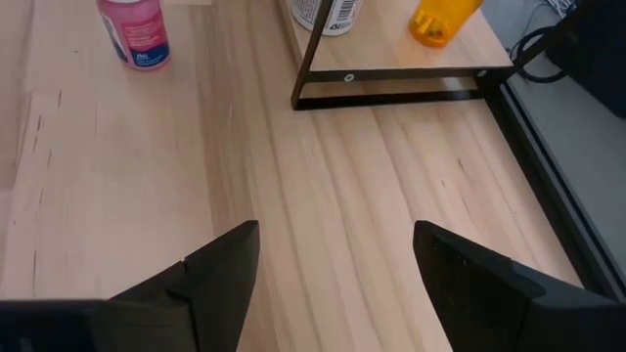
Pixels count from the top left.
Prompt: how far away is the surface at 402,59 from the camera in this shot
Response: It's 25.0 cm away.

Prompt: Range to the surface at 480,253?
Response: 7.8 cm.

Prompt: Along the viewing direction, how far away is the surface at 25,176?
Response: About 19.4 cm from the camera.

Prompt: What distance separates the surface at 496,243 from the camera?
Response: Approximately 25.3 cm.

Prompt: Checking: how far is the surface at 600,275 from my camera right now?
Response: That's 25.1 cm.

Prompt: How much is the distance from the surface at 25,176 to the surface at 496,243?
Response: Close to 33.5 cm.

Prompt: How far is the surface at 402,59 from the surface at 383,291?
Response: It comes to 17.7 cm.

